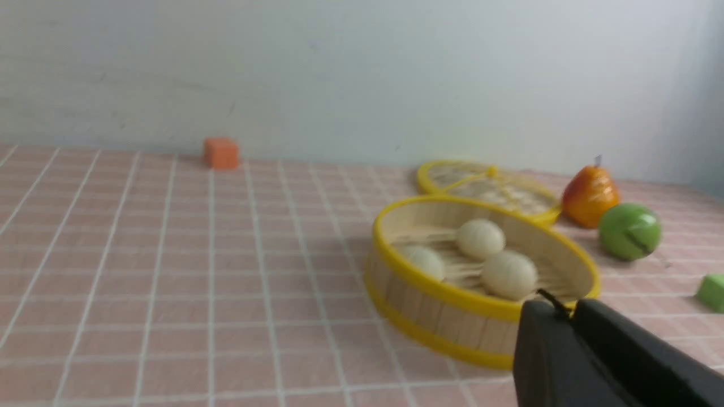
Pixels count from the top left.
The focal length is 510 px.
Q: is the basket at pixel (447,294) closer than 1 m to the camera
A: Yes
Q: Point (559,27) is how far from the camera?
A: Roughly 0.859 m
